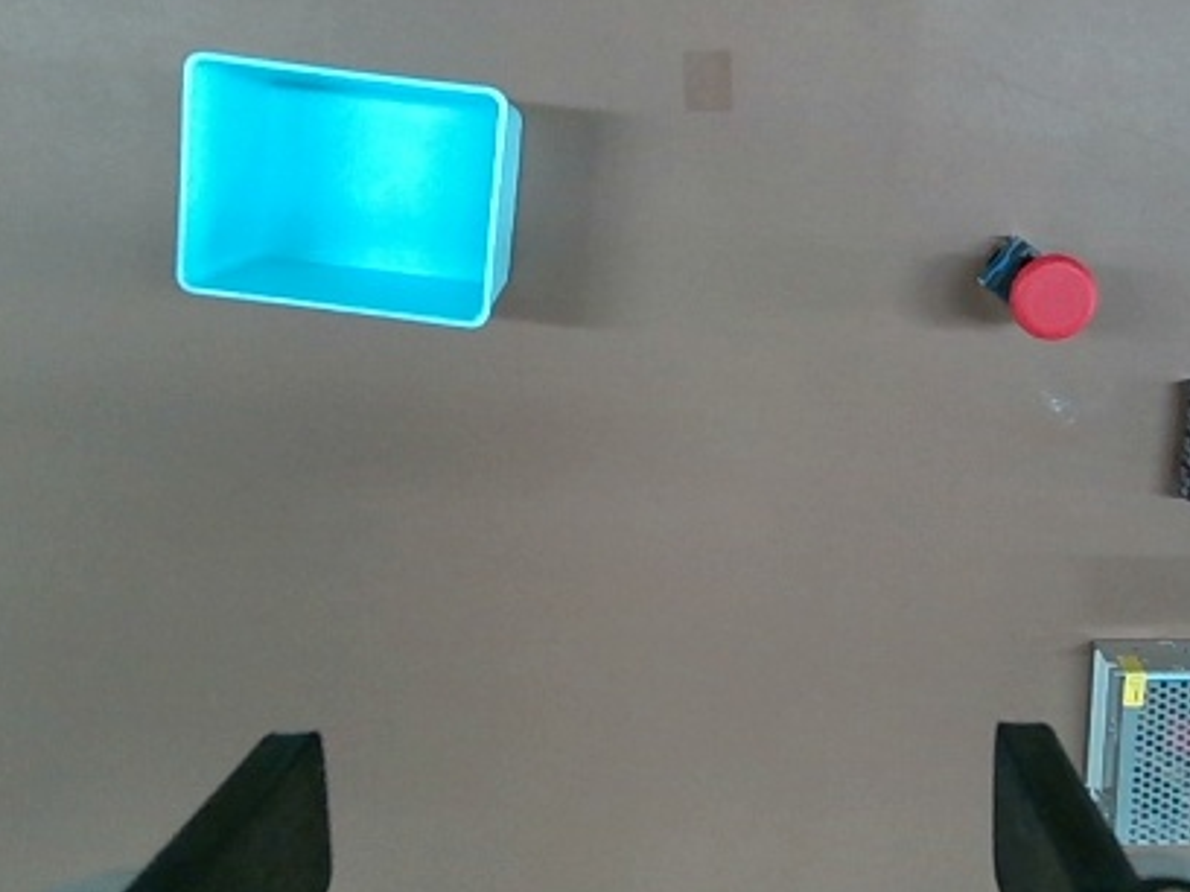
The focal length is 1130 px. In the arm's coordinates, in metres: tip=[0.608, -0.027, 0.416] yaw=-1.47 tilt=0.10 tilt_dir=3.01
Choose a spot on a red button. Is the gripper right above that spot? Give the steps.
Red button: at (1051, 295)
Where the gripper would land: (738, 295)
Error right in the image ~ 0.142 m
Error up in the image ~ 0.010 m
Image right, in the arm's axes = (cos(yaw), sin(yaw)) = (cos(-1.47), sin(-1.47)) = (0.101, -0.995)
Image up, in the arm's axes = (-sin(yaw), cos(yaw)) = (0.995, 0.101)
Move = error right * image right + error up * image up = 0.142 * (0.101, -0.995) + 0.010 * (0.995, 0.101) = (0.024, -0.140) m
Goal = tip + move = (0.608, -0.027) + (0.024, -0.140) = (0.632, -0.167) m
Length of the move = sqrt(0.024**2 + (-0.140)**2) = 0.142 m
Lined up (within 0.02 m)? 0.142 >= 0.02, so no
